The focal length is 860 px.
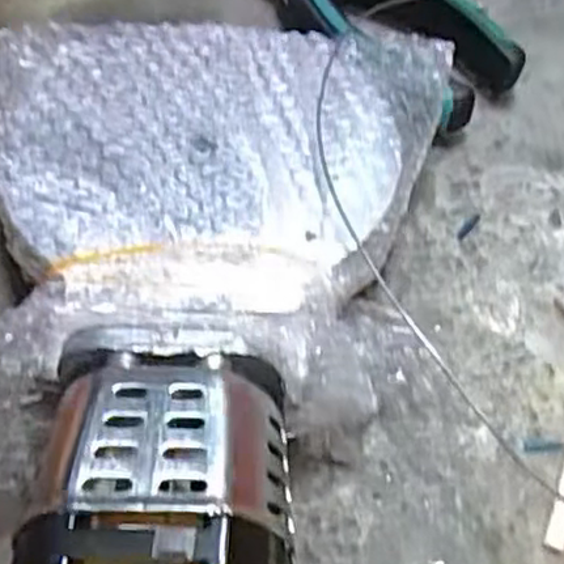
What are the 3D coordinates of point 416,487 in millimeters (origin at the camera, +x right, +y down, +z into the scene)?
(36, 54, 227)

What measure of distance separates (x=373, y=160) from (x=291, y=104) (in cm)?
4.0

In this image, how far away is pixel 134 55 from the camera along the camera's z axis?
0.918 ft

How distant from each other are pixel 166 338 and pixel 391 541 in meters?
0.08

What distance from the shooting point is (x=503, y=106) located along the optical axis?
0.989 feet

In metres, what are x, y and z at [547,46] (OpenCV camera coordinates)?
(0.103, -0.091, 0.324)

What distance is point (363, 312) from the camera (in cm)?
24.7

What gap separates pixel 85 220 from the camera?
23.6 cm

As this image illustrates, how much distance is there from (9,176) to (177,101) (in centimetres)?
5.5

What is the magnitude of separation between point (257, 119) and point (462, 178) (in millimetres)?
73

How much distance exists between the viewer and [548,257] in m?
0.27

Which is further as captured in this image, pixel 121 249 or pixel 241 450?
pixel 121 249

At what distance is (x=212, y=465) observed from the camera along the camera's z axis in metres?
0.18

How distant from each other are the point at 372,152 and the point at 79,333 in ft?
0.33

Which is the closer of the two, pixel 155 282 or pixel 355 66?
pixel 155 282

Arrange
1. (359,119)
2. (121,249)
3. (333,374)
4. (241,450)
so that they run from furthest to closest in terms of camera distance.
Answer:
(359,119), (121,249), (333,374), (241,450)

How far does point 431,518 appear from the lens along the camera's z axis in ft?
0.73

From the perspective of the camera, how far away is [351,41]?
0.933 feet

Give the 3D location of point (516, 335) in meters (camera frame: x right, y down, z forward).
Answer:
(0.070, 0.016, 0.251)

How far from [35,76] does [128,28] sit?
0.04m

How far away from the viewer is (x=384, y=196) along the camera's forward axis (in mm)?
243

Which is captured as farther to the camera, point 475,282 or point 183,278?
point 475,282

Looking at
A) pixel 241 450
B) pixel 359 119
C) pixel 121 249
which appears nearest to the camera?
pixel 241 450
